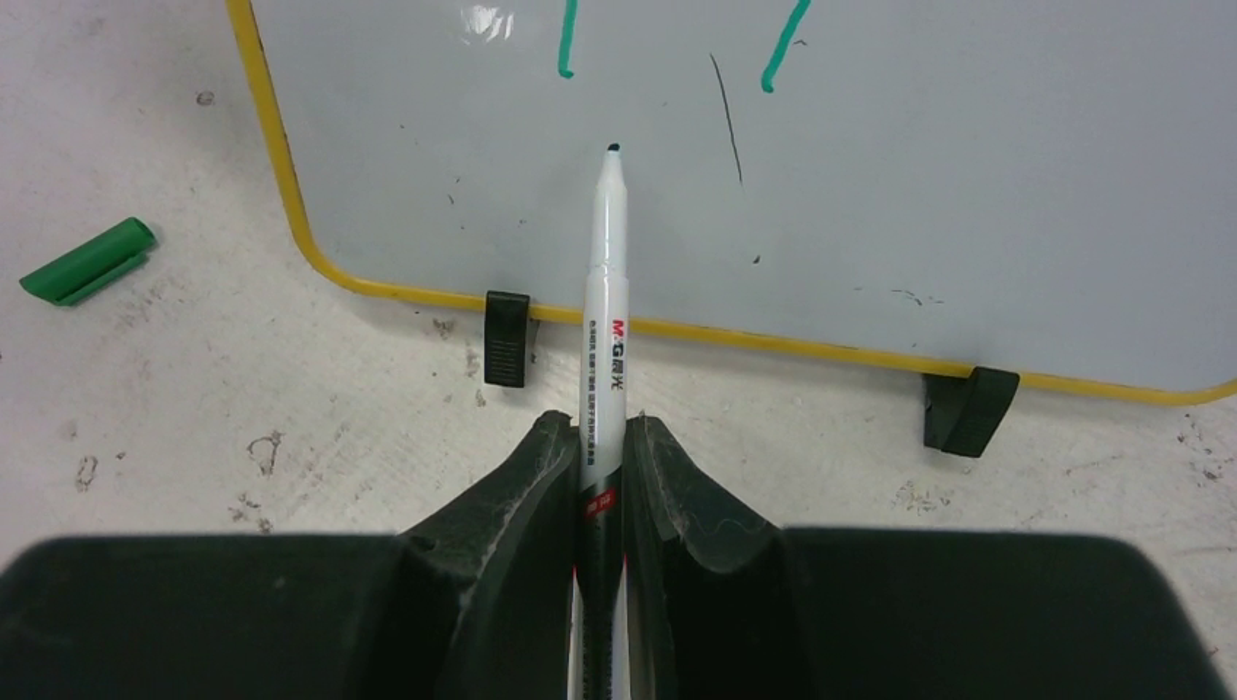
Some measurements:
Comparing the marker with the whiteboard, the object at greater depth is the whiteboard.
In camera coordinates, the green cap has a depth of 0.22 m.
